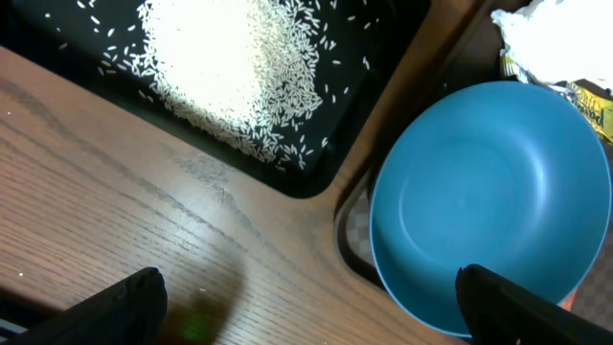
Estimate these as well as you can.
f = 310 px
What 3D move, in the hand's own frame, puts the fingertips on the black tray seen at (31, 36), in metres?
0.198 meters to the left / 0.062 meters up / 0.169 meters forward
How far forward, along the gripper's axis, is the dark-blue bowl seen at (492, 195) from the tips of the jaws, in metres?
approx. 0.175 meters
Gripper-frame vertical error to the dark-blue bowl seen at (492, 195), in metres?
0.072 meters down
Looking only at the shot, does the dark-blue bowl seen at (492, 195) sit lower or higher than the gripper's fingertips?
higher
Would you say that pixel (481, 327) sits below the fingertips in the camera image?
yes
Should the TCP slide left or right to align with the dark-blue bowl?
right
